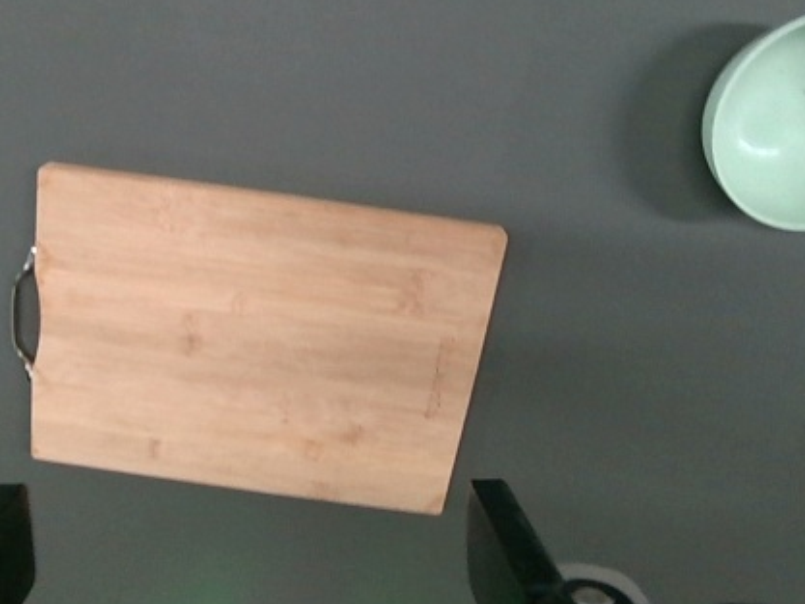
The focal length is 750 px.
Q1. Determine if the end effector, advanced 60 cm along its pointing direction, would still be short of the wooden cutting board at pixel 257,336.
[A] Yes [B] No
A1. B

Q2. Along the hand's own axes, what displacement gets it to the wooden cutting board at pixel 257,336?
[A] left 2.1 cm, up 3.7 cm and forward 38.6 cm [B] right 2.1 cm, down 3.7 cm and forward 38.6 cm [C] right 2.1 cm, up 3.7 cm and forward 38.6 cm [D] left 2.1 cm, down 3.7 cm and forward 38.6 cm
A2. D

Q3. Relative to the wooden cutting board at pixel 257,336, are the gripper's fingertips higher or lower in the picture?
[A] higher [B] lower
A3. B

